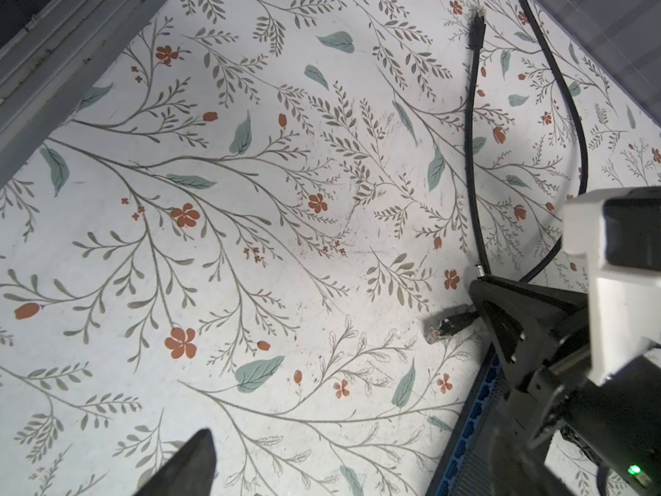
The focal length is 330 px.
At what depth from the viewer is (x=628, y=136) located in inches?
15.18

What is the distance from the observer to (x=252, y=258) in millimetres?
234

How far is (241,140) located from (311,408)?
184 mm

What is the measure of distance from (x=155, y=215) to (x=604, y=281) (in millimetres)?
257

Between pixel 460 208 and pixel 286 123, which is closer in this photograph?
pixel 286 123

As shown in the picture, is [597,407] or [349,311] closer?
[597,407]

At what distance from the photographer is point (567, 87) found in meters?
0.35

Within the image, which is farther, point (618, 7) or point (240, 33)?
point (618, 7)

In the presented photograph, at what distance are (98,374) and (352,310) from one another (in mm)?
159

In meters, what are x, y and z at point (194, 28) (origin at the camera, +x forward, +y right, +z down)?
(0.250, -0.097, -0.147)

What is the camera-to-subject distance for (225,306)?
0.22 metres

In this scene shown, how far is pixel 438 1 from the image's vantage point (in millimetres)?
327

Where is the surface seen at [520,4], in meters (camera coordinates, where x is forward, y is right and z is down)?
(0.363, 0.212, -0.252)

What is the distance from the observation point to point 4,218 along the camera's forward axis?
0.20 m

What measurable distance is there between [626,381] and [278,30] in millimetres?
320

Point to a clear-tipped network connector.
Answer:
[444, 328]

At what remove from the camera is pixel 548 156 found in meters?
0.34

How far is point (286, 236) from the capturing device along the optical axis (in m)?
0.24
